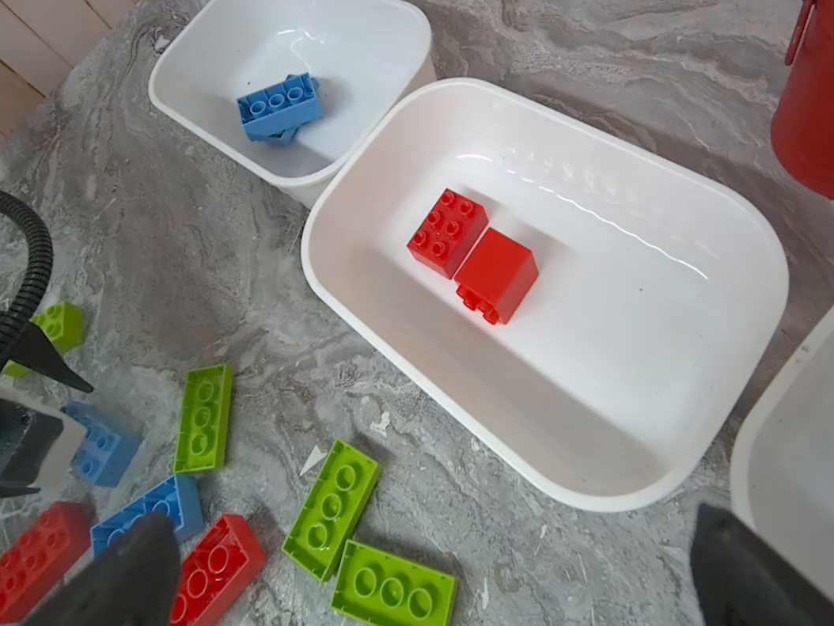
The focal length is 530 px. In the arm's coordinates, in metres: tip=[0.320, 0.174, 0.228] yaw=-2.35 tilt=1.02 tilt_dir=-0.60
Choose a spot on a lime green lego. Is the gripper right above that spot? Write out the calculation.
Lime green lego: at (206, 392)
Spot straight below the gripper: (562, 565)
Gap right in the image ≈ -0.233 m
Gap up in the image ≈ 0.098 m
Image right, in the arm's axes = (cos(yaw), sin(yaw)) = (cos(-2.35), sin(-2.35)) = (-0.703, -0.711)
Image up, in the arm's axes = (-sin(yaw), cos(yaw)) = (0.711, -0.703)
Move = gap right · image right + gap up · image up = -0.233 · (-0.703, -0.711) + 0.098 · (0.711, -0.703) = (0.233, 0.097) m
New position = tip + move = (0.320, 0.174) + (0.233, 0.097) = (0.553, 0.271) m
Distance to move = √(0.233² + 0.097²) = 0.252 m
Lined up (within 0.02 m)? 0.252 ≥ 0.02, so no
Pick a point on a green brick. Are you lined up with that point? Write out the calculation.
Green brick: at (349, 475)
Spot straight below the gripper: (562, 565)
Gap right in the image ≈ -0.119 m
Gap up in the image ≈ 0.044 m
Image right, in the arm's axes = (cos(yaw), sin(yaw)) = (cos(-2.35), sin(-2.35)) = (-0.703, -0.711)
Image up, in the arm's axes = (-sin(yaw), cos(yaw)) = (0.711, -0.703)
Move = gap right · image right + gap up · image up = -0.119 · (-0.703, -0.711) + 0.044 · (0.711, -0.703) = (0.115, 0.054) m
New position = tip + move = (0.320, 0.174) + (0.115, 0.054) = (0.435, 0.228) m
Distance to move = √(0.115² + 0.054²) = 0.127 m
Lined up (within 0.02 m)? 0.127 ≥ 0.02, so no
